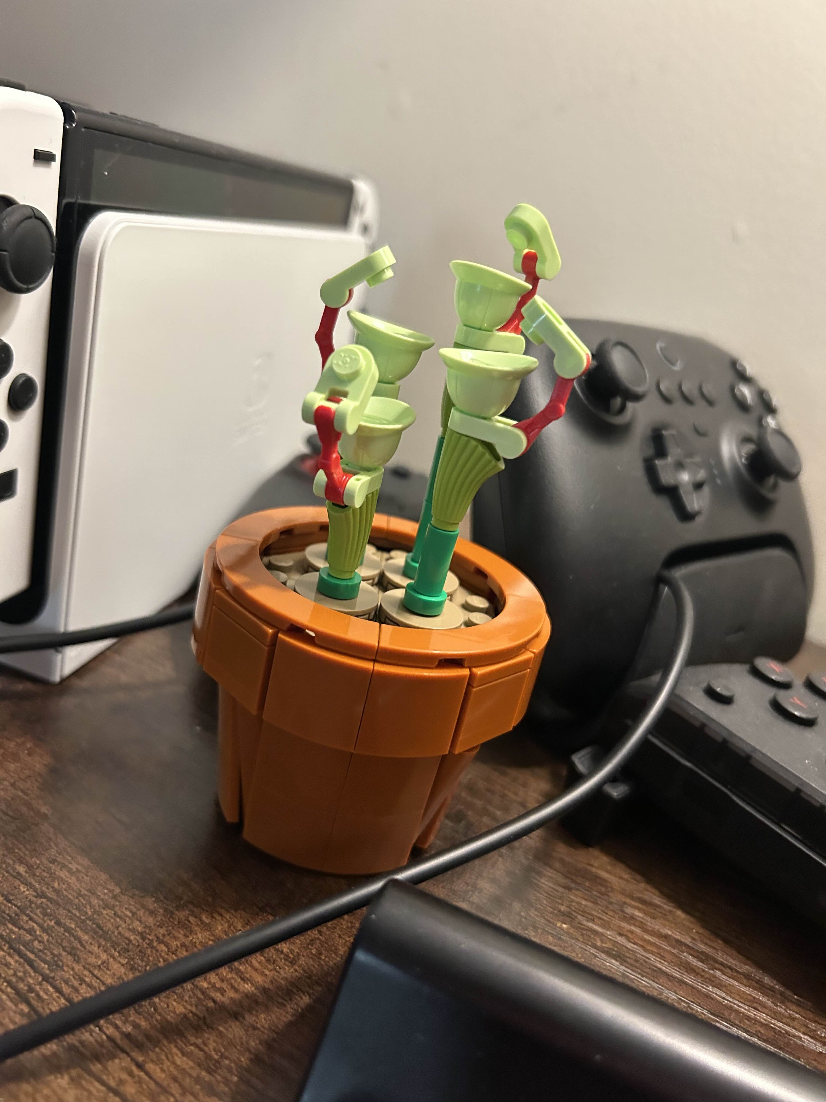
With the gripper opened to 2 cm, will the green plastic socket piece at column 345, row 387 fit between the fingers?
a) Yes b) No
a
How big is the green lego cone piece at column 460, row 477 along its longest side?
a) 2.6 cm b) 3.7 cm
a
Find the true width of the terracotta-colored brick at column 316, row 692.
1.9 cm
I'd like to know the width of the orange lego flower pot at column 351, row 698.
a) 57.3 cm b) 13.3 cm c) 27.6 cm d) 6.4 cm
d
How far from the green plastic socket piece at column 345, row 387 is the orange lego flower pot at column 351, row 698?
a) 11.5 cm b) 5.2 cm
b
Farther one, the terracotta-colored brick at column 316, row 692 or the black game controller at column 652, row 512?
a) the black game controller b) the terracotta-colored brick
a
